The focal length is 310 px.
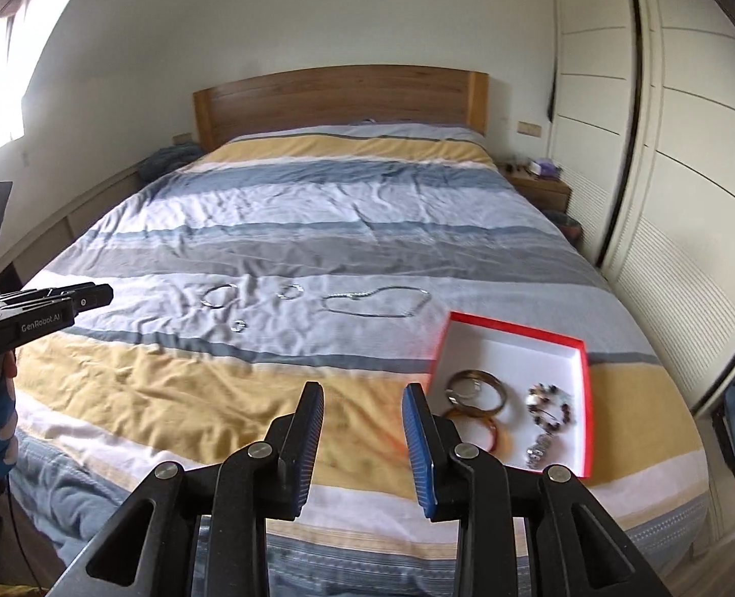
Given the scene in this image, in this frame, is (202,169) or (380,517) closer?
(380,517)

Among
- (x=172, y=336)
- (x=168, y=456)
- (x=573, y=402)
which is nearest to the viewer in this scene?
(x=168, y=456)

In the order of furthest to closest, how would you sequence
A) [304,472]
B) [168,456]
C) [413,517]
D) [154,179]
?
[154,179] > [168,456] > [413,517] > [304,472]

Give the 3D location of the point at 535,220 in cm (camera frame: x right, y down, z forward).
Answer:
(48.8, -23.2, 79.8)

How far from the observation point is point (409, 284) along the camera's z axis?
53.3 cm

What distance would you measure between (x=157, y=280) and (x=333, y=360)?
1.506ft

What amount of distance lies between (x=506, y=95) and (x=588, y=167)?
0.702 meters

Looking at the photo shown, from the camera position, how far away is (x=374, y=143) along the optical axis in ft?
4.629

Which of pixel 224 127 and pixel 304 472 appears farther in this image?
pixel 224 127

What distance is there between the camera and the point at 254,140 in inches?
57.70

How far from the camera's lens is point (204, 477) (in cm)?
6.2

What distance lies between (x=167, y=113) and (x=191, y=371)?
7.355 feet

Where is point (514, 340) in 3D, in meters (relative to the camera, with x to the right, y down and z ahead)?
(0.210, 0.059, 0.410)

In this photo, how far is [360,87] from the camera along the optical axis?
1552 mm

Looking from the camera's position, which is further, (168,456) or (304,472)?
(168,456)

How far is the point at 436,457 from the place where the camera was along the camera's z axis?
71 millimetres

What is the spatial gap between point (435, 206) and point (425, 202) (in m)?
0.036

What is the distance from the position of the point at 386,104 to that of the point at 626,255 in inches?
60.04

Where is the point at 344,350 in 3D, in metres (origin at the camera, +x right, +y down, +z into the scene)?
(-0.031, 0.071, 0.422)

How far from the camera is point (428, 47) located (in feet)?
4.603

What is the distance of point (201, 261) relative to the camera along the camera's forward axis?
2.052 feet

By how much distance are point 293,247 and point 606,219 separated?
1482 millimetres

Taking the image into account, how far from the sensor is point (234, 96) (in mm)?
1580
